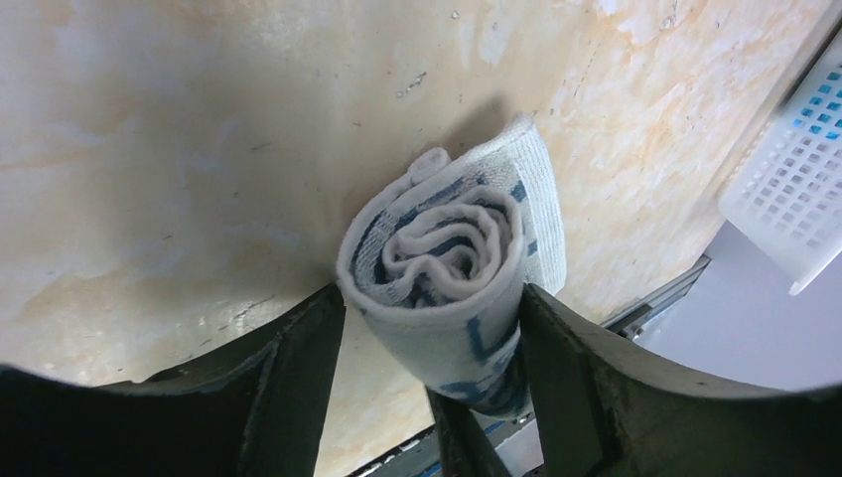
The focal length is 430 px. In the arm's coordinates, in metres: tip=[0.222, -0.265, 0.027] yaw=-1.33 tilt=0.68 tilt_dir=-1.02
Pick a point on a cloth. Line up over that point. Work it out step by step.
Cloth: pixel (454, 238)
Where the gripper would land: (393, 261)
Error right in the image ≈ 0.007 m
Error up in the image ≈ 0.024 m
Image right, in the arm's axes = (cos(yaw), sin(yaw)) = (cos(-1.33), sin(-1.33)) = (0.238, -0.971)
Image up, in the arm's axes = (-sin(yaw), cos(yaw)) = (0.971, 0.238)
Move = error right × image right + error up × image up = 0.007 × (0.238, -0.971) + 0.024 × (0.971, 0.238) = (0.025, -0.001) m
Goal = tip + move = (0.222, -0.265) + (0.025, -0.001) = (0.247, -0.266) m
Length of the move = √(0.025² + (-0.001)²) = 0.025 m
Lined up to begin with (within 0.02 m)? 0.025 ≥ 0.02, so no
